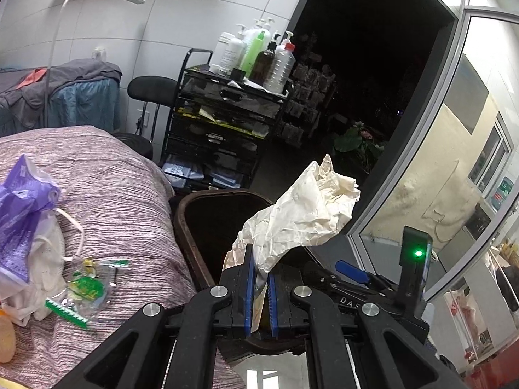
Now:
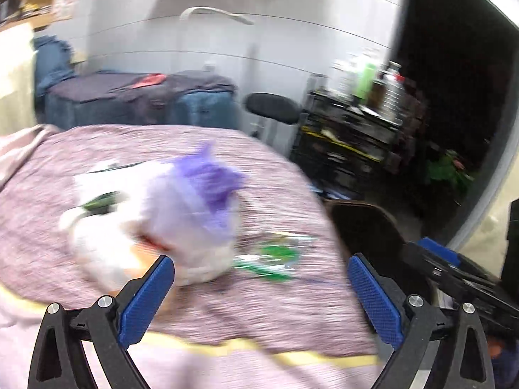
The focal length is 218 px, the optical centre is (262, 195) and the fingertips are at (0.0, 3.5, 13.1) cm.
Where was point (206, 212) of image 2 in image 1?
out of view
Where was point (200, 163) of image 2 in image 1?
out of view
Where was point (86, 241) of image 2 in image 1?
out of view
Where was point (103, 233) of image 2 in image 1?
out of view
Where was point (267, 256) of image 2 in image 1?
[76, 292]
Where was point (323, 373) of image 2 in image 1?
out of view
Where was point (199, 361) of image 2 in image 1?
out of view
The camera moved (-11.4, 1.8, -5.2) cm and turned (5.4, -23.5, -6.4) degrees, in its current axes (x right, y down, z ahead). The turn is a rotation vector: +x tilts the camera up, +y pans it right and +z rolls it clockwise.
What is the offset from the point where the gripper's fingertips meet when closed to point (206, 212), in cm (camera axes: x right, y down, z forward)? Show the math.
Match in image 1: out of view, so can't triangulate
Estimated depth ≈ 18.7 cm
Right of the camera = (x − centre x) × depth ÷ focal length = (206 − 262) × 18.7 ÷ 218 = -4.8 cm
Down from the camera = (y − centre y) × depth ÷ focal length = (212 − 195) × 18.7 ÷ 218 = 1.5 cm
Offset = (right, down, depth) − fingertips = (-4.8, 1.5, 18.7) − (0.0, 3.5, 13.1) = (-4.8, -2.0, 5.6) cm
Would the fingertips close on that exact spot? no
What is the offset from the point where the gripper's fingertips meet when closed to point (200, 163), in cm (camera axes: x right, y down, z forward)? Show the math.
Match in image 1: out of view, so can't triangulate
Estimated depth ≈ 20.3 cm
Right of the camera = (x − centre x) × depth ÷ focal length = (200 − 262) × 20.3 ÷ 218 = -5.8 cm
Down from the camera = (y − centre y) × depth ÷ focal length = (163 − 195) × 20.3 ÷ 218 = -3.0 cm
Offset = (right, down, depth) − fingertips = (-5.8, -3.0, 20.3) − (0.0, 3.5, 13.1) = (-5.8, -6.5, 7.2) cm
Would the fingertips close on that exact spot? no
